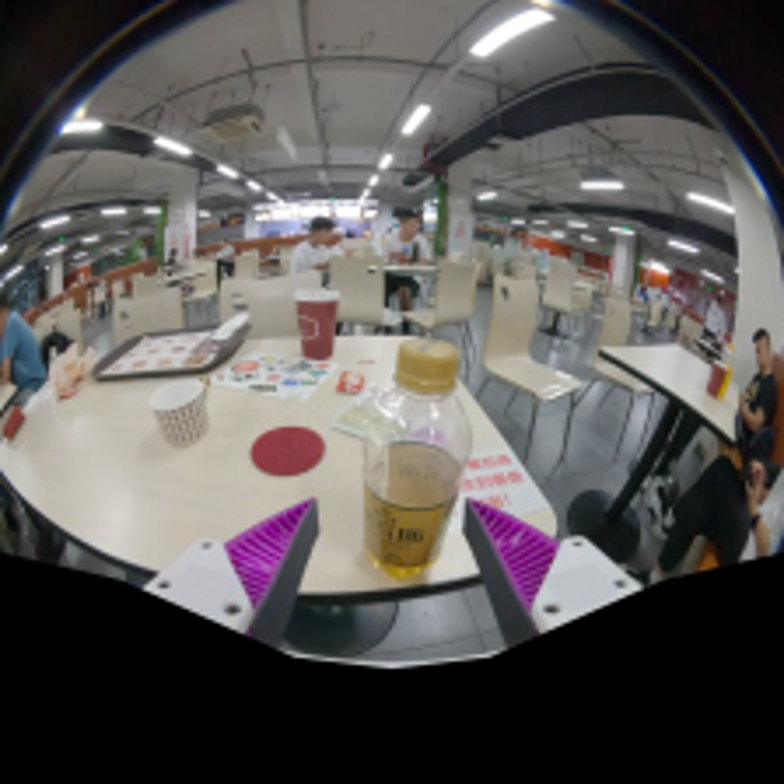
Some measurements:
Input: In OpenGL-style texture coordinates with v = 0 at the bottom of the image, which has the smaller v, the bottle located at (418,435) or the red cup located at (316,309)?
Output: the bottle
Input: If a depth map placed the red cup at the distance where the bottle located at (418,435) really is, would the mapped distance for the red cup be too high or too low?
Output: too low
